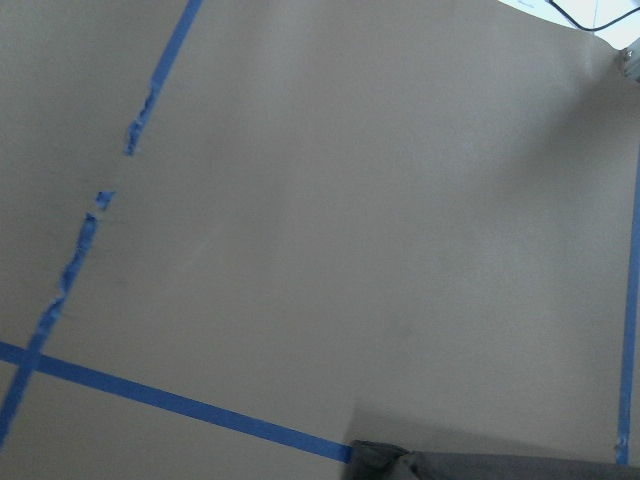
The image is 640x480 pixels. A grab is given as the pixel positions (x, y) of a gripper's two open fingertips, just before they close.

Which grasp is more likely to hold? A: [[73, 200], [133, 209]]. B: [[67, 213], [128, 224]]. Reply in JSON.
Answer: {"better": "A", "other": "slips"}

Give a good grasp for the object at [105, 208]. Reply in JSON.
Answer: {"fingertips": [[70, 198], [136, 209]]}

